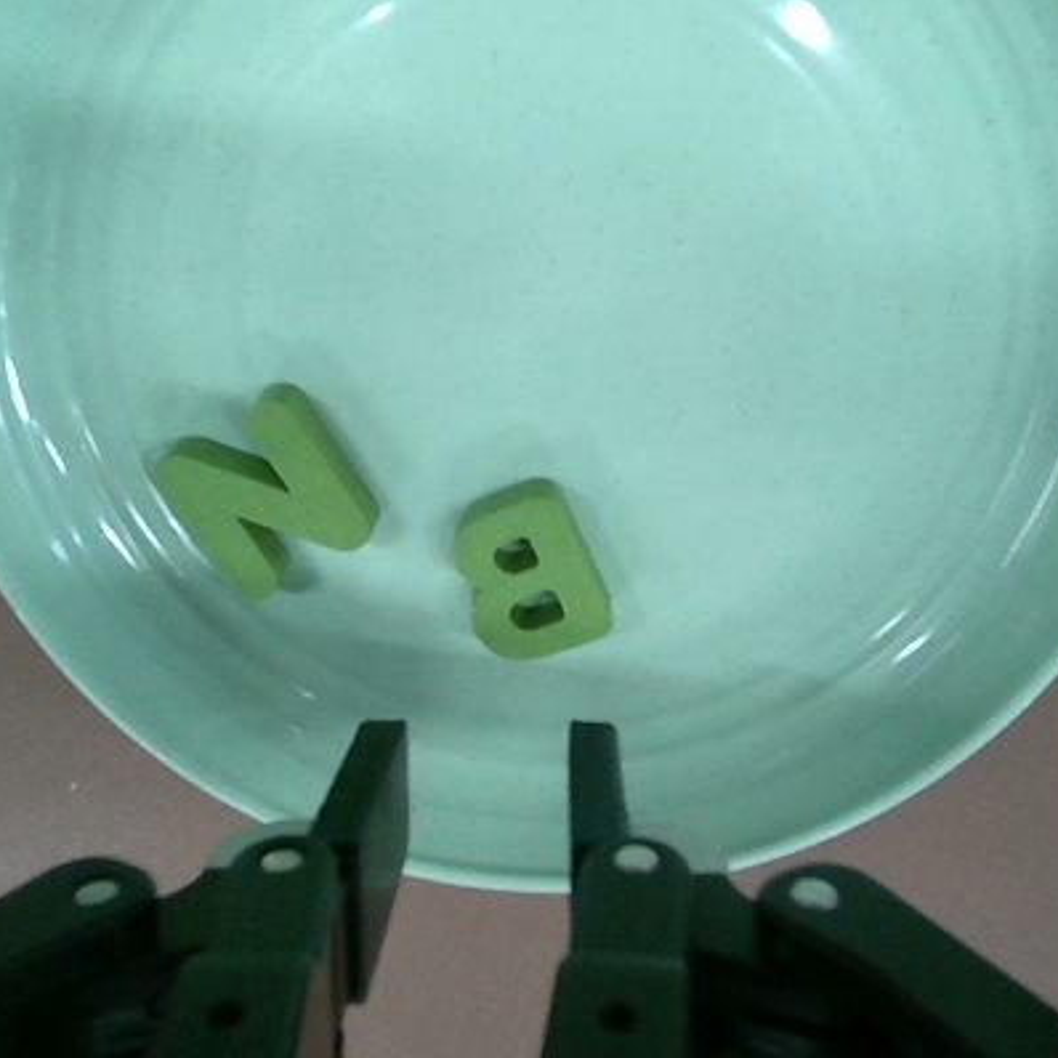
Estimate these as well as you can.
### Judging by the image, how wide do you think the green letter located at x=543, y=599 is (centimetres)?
2.2 centimeters

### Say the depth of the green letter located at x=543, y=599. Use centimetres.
19.1 centimeters

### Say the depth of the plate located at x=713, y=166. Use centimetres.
16.7 centimeters

